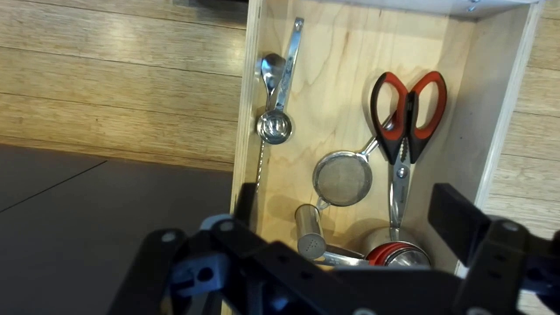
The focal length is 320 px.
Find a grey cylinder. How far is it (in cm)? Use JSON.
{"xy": [312, 244], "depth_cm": 35.3}
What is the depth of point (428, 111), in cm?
38.9
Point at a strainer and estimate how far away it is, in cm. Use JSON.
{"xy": [343, 176], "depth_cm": 41.3}
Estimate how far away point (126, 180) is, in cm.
82.6
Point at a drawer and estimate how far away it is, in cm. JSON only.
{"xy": [368, 37], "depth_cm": 37.5}
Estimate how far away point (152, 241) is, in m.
0.10
